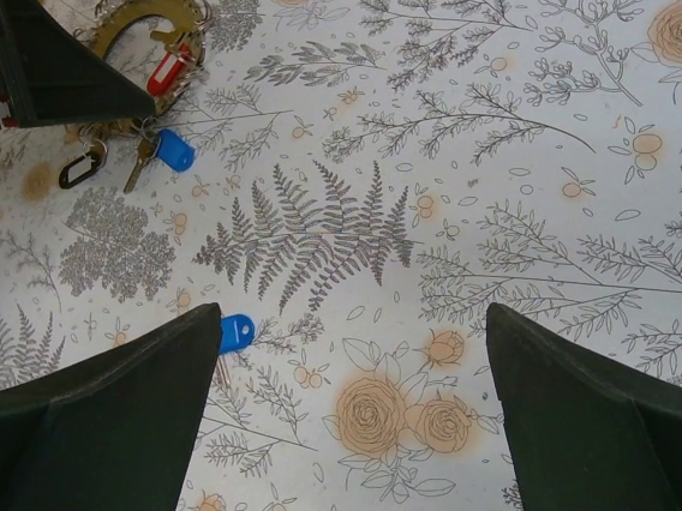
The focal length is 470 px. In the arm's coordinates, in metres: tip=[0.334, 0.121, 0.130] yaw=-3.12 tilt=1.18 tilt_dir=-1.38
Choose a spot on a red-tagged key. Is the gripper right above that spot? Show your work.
Red-tagged key: at (172, 62)
Going straight down, the gripper lands at: (436, 344)
Gap right in the image ≈ -0.197 m
Gap up in the image ≈ 0.223 m
Image right, in the arm's axes = (cos(yaw), sin(yaw)) = (cos(-3.12), sin(-3.12)) = (-1.000, -0.022)
Image up, in the arm's axes = (-sin(yaw), cos(yaw)) = (0.022, -1.000)
Move = gap right · image right + gap up · image up = -0.197 · (-1.000, -0.022) + 0.223 · (0.022, -1.000) = (0.202, -0.219) m
Target = tip + move = (0.334, 0.121) + (0.202, -0.219) = (0.536, -0.098) m
Length of the move = √(0.202² + (-0.219)²) = 0.298 m
Lined up (within 0.02 m)? 0.298 ≥ 0.02, so no
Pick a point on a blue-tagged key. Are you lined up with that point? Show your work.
Blue-tagged key: at (237, 326)
Going straight down, the gripper lands at: (436, 344)
Gap right in the image ≈ -0.127 m
Gap up in the image ≈ 0.015 m
Image right, in the arm's axes = (cos(yaw), sin(yaw)) = (cos(-3.12), sin(-3.12)) = (-1.000, -0.022)
Image up, in the arm's axes = (-sin(yaw), cos(yaw)) = (0.022, -1.000)
Move = gap right · image right + gap up · image up = -0.127 · (-1.000, -0.022) + 0.015 · (0.022, -1.000) = (0.127, -0.012) m
Target = tip + move = (0.334, 0.121) + (0.127, -0.012) = (0.461, 0.109) m
Length of the move = √(0.127² + (-0.012)²) = 0.128 m
Lined up (within 0.02 m)? 0.128 ≥ 0.02, so no
